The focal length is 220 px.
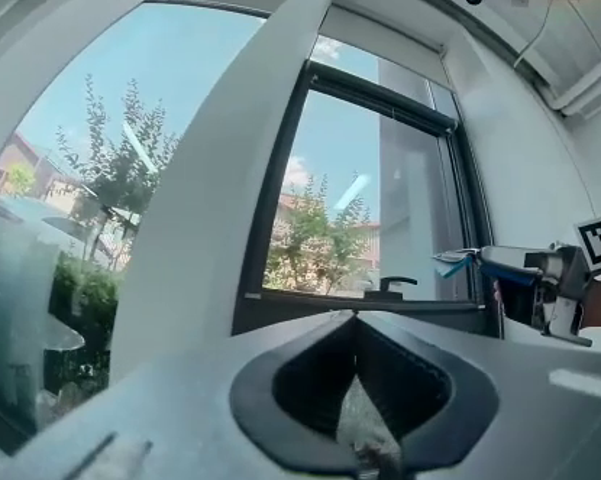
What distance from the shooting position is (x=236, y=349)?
0.266 ft

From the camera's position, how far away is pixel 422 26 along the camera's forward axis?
77.0 cm

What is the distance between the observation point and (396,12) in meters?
0.74

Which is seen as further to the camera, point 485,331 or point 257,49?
point 485,331

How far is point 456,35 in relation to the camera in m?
0.71

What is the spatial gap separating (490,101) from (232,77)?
0.98 m

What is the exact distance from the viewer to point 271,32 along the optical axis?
0.33 meters

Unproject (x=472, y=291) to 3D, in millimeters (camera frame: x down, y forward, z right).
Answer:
(190, 575, 547)

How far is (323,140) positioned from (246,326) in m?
0.63

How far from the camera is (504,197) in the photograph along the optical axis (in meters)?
0.53

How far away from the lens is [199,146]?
0.24 metres

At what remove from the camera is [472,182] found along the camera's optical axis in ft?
2.14

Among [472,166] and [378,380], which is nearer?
[378,380]

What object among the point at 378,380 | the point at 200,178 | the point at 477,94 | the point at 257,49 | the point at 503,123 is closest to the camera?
the point at 378,380

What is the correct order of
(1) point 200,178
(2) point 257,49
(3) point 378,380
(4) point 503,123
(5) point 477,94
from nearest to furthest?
(3) point 378,380 < (1) point 200,178 < (2) point 257,49 < (4) point 503,123 < (5) point 477,94

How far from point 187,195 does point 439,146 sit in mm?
1015

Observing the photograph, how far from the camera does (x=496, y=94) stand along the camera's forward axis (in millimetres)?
533

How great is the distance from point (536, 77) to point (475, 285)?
197.8 cm

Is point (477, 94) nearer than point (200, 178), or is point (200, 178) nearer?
point (200, 178)

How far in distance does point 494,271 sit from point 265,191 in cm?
47.7

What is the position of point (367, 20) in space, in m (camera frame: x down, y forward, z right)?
(-1.180, 0.789, 0.299)

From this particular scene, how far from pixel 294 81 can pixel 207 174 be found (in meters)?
0.54

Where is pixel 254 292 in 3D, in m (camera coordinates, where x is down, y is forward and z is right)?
(0.111, 0.471, -0.098)
